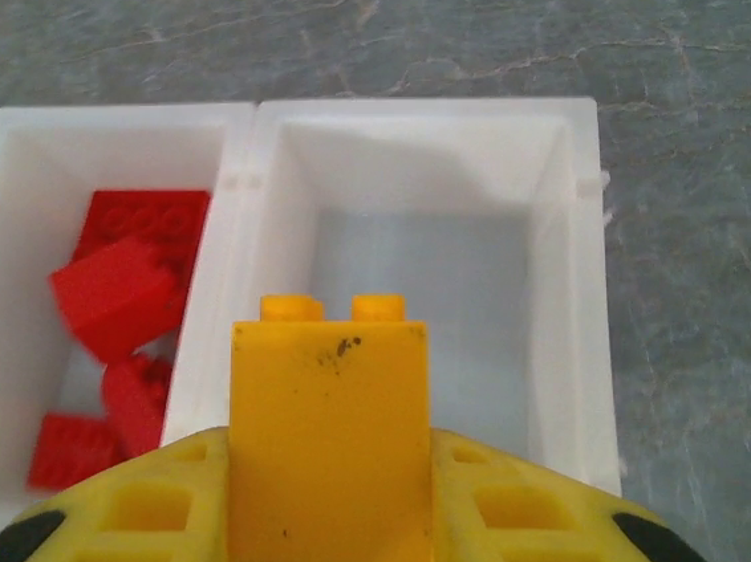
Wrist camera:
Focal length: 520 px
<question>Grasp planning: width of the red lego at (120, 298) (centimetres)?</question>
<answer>4.2 centimetres.</answer>
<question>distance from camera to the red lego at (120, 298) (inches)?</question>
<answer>7.9 inches.</answer>
